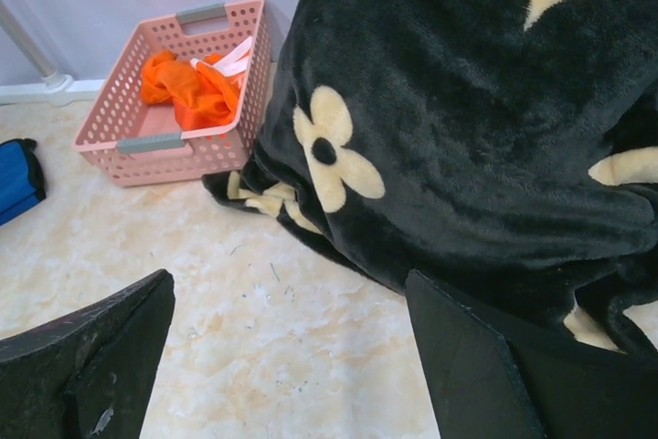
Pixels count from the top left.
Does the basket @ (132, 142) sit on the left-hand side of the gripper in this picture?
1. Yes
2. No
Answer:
1
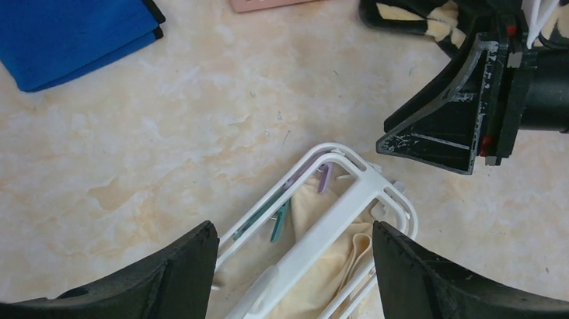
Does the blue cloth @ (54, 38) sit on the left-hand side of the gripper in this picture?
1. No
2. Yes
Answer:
2
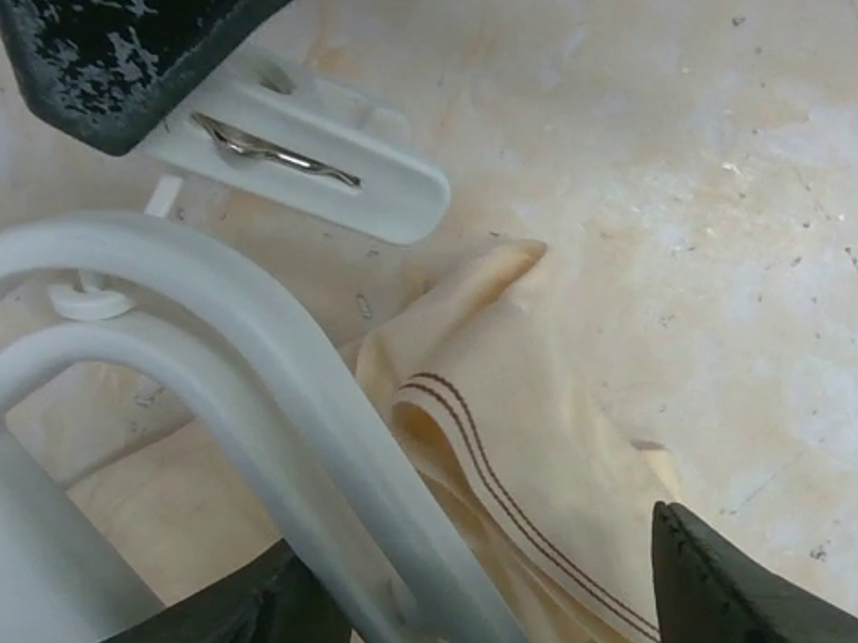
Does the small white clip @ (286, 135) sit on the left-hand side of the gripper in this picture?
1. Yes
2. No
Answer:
1
